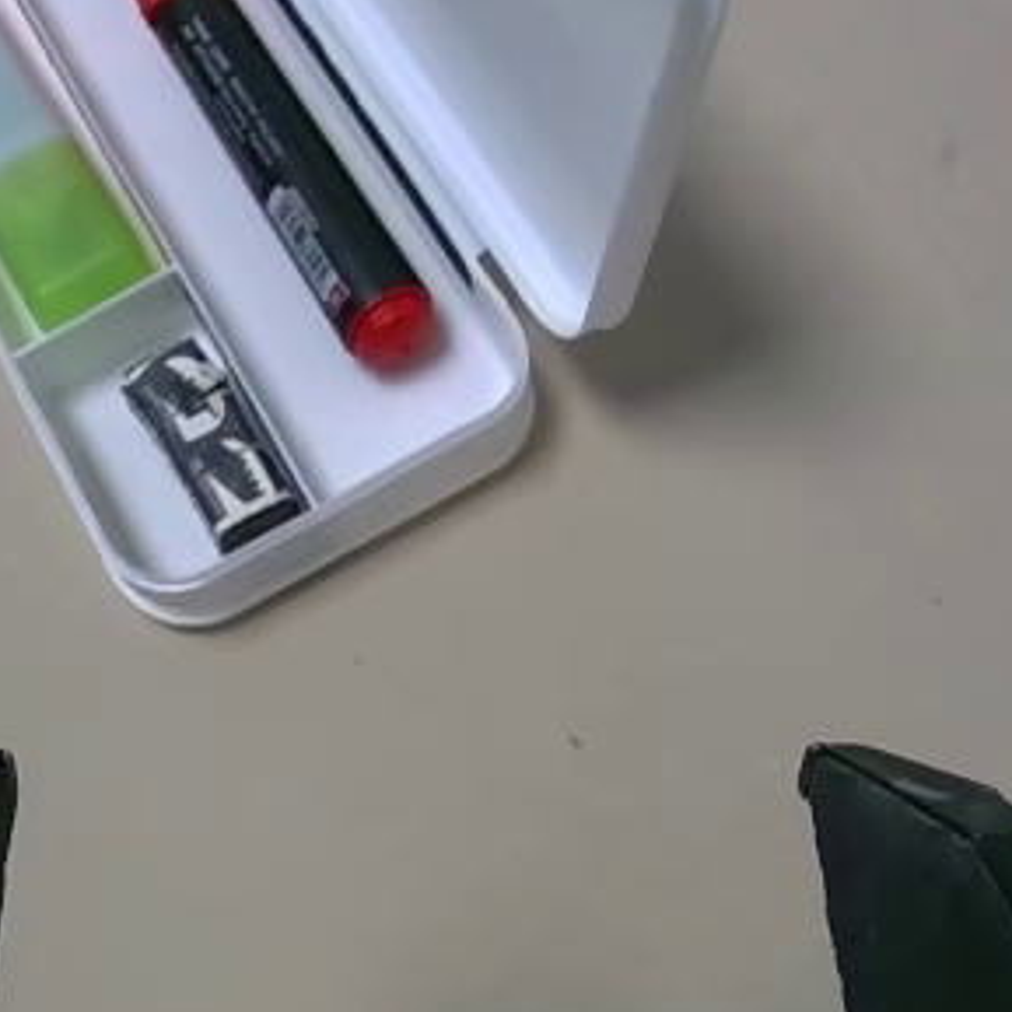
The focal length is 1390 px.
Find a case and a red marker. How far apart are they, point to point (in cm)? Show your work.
Case: at (491, 40), depth ≈ 22.9 cm
Red marker: at (376, 302), depth ≈ 25.0 cm
Offset in the image plane ≈ 4.2 cm
Depth offset = 25.0 - 22.9 = 2.1 cm
Distance = √(offset in the image plane² + depth offset²) = √(4.2² + 2.1²) = 4.7 cm
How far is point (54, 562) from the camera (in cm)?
26.3
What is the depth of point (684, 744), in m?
0.230
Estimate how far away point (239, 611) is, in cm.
25.3
